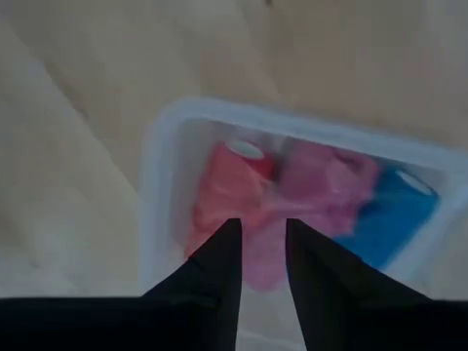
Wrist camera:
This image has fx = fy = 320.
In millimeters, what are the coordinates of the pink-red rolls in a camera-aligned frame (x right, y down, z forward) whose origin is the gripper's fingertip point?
4, 3, 91

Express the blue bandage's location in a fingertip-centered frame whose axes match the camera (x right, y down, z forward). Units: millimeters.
88, 8, 87

